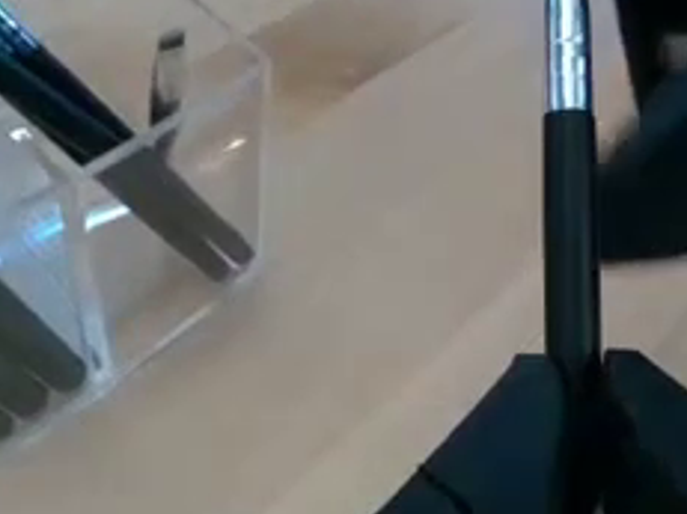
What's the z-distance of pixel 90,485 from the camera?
~24.1 cm.
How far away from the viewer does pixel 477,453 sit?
~7.8 cm.
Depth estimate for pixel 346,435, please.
~25.3 cm.
